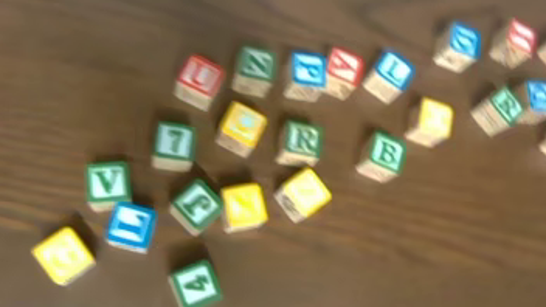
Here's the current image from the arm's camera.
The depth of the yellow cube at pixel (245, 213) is 15.6 in.
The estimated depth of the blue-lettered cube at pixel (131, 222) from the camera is 14.7 in.
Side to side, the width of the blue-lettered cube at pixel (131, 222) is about 1.2 in.
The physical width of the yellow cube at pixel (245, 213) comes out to 1.3 in.
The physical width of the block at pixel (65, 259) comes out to 1.3 in.
